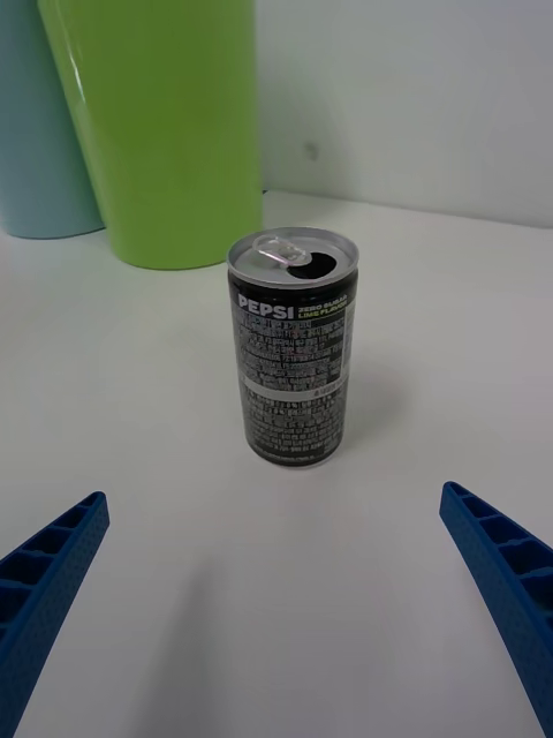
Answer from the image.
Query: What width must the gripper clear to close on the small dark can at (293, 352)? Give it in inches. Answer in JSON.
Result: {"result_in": 1.9}
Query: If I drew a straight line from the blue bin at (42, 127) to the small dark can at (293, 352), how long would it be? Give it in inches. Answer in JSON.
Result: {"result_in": 14.4}
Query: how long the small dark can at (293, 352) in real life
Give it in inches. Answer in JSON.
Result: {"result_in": 4.3}
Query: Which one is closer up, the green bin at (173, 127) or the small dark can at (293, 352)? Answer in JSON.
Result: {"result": "small dark can"}
